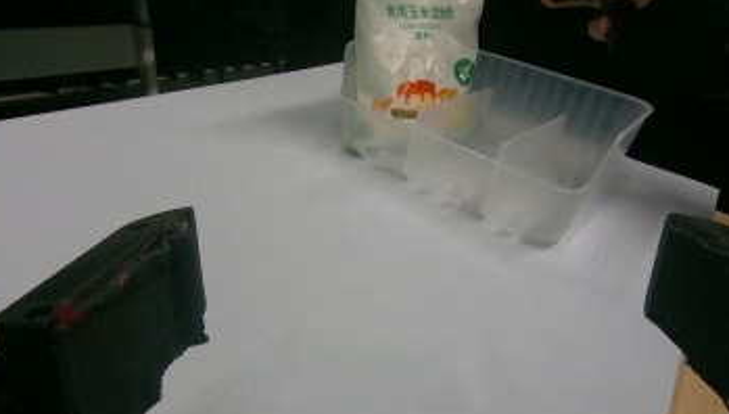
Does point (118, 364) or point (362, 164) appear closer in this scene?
point (118, 364)

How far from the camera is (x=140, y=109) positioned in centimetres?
44.4

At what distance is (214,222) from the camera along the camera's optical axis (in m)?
0.305

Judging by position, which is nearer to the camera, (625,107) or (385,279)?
(385,279)

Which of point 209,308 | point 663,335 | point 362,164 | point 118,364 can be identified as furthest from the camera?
point 362,164

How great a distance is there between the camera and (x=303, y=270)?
0.898 feet

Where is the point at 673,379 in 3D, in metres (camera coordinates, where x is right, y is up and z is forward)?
(0.166, -0.092, 0.234)

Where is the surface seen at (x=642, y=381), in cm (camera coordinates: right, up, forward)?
(14.6, -9.2, 23.0)

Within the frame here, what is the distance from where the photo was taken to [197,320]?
0.267 ft

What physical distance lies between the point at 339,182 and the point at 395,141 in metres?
0.058

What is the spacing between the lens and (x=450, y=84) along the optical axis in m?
0.418

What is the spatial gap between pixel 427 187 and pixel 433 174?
15 mm

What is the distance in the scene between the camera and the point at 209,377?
20.5cm

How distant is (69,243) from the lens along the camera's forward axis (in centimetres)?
26.9

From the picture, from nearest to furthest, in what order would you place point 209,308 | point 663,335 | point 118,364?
point 118,364 → point 209,308 → point 663,335

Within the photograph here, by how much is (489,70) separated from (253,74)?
2.382 metres

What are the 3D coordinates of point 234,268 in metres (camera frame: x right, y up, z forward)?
(-0.076, -0.036, 0.269)

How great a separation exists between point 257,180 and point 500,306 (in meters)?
0.203

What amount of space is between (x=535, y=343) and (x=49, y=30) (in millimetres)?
1787

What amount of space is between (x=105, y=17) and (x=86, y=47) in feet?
0.815

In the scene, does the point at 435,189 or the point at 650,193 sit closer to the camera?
the point at 435,189

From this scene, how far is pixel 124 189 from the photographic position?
1.067ft

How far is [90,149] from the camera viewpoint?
14.44 inches
